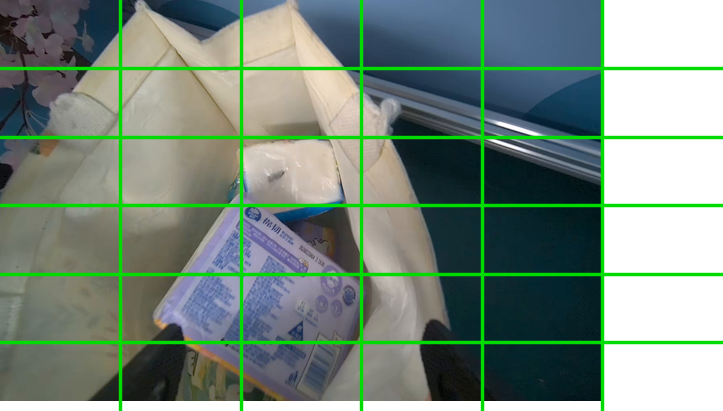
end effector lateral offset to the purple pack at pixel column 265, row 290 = Left 0.9 inches
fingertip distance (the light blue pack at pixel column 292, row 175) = 5.6 inches
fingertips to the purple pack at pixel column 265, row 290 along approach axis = 2.5 inches
